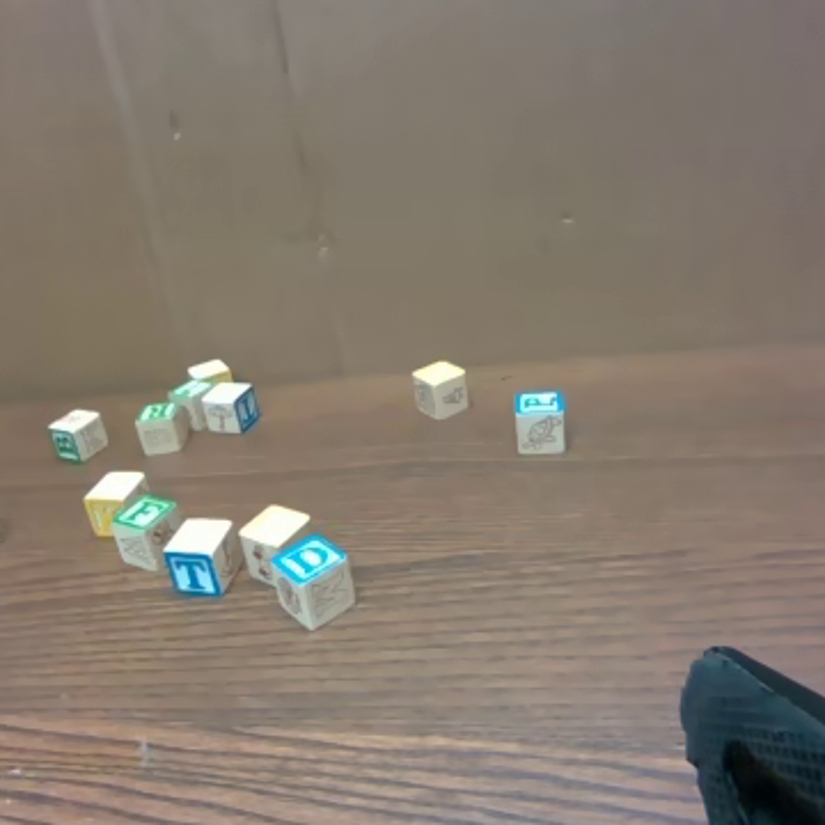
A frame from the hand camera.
* **grip width for the blue end block:** 0.040 metres
* **depth reading for the blue end block:** 0.364 metres
